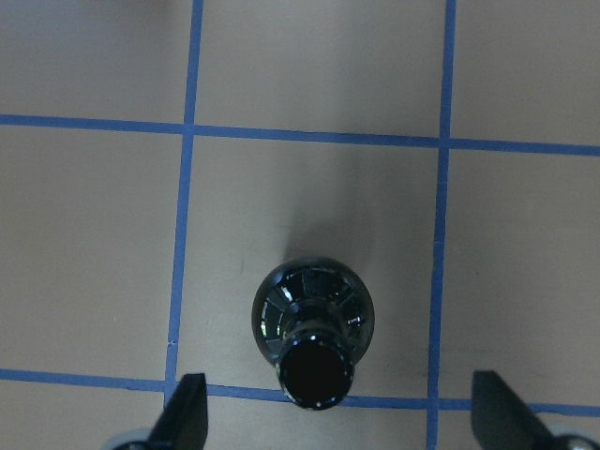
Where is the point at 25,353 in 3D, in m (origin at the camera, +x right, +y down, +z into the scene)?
(-0.258, 0.120, 0.400)

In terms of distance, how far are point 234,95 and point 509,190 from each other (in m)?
0.271

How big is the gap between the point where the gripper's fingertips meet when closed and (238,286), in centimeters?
25.1

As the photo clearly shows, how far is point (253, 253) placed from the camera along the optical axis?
0.402m

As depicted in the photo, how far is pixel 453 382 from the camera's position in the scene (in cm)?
39.6

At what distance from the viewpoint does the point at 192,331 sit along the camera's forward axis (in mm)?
400

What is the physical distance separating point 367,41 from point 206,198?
0.211 m

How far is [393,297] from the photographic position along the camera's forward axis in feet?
1.309

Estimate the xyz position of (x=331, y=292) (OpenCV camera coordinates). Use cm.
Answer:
(1.5, 3.8, 23.7)

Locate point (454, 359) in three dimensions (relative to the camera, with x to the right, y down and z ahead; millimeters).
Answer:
(137, 124, 397)

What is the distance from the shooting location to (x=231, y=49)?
16.08 inches

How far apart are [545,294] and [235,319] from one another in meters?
0.286

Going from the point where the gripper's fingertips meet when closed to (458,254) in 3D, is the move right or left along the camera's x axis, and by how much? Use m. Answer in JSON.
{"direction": "right", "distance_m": 0.131}

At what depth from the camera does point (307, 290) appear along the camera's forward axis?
0.237 meters

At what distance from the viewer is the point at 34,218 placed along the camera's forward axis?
0.405m

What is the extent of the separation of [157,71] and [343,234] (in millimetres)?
233

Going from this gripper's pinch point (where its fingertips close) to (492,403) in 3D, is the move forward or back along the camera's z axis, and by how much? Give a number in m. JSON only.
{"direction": "back", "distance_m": 0.031}

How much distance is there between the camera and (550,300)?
0.398m

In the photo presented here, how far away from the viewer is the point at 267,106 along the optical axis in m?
0.406

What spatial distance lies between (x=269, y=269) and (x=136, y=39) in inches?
9.88

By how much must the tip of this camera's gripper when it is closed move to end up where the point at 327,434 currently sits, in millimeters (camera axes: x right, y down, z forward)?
(10, 133, 235)

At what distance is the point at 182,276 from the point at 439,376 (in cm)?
25.3
